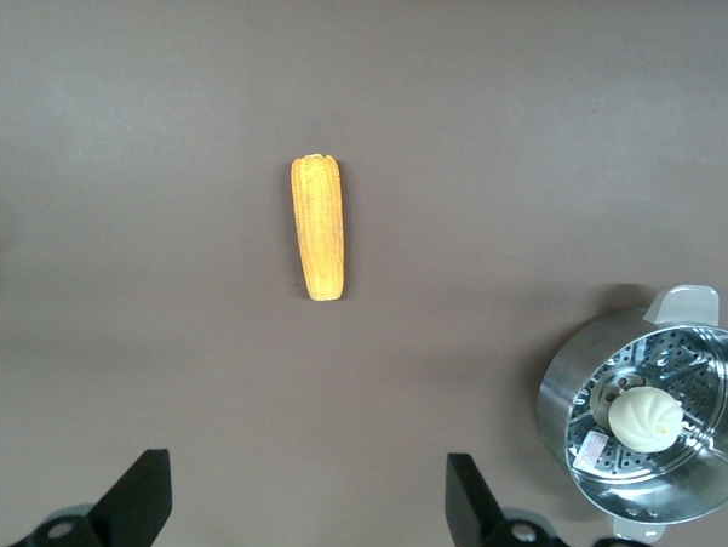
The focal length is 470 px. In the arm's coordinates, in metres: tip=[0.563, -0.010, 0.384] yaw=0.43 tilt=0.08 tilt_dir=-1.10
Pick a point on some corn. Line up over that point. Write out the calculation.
Corn: pixel (314, 172)
Where the gripper would land: (329, 285)
Gap right in the picture ~ -0.013 m
Gap up in the picture ~ 0.117 m
Picture right, in the arm's axes = (cos(yaw), sin(yaw)) = (cos(0.43), sin(0.43)) = (0.909, 0.417)
Picture up, in the arm's axes = (-sin(yaw), cos(yaw)) = (-0.417, 0.909)
Move = gap right * picture right + gap up * picture up = -0.013 * (0.909, 0.417) + 0.117 * (-0.417, 0.909) = (-0.061, 0.101) m
New position = tip + move = (0.563, -0.010) + (-0.061, 0.101) = (0.502, 0.091) m
Length of the move = sqrt((-0.061)**2 + 0.101**2) = 0.118 m
Lined up to begin with (within 0.02 m)? 0.118 >= 0.02, so no
